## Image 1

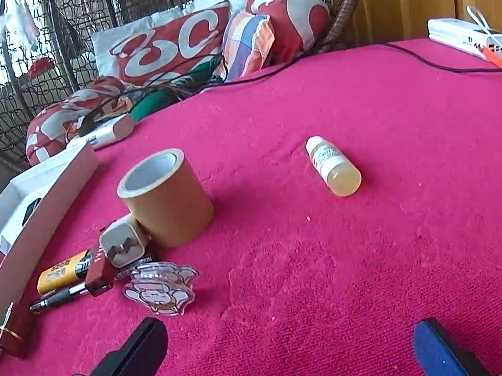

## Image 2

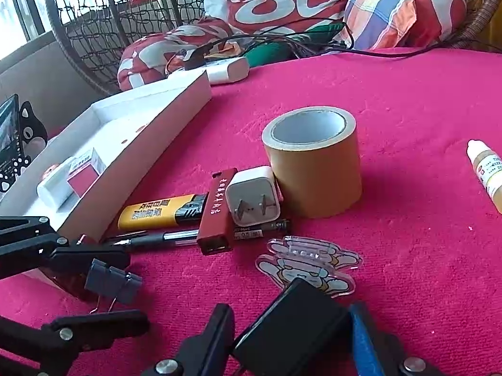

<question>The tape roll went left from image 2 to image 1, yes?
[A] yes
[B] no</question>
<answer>[A] yes</answer>
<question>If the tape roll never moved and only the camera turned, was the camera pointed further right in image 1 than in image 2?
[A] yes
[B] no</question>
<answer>[A] yes</answer>
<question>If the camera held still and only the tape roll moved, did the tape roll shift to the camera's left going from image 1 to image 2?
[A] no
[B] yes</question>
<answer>[A] no</answer>
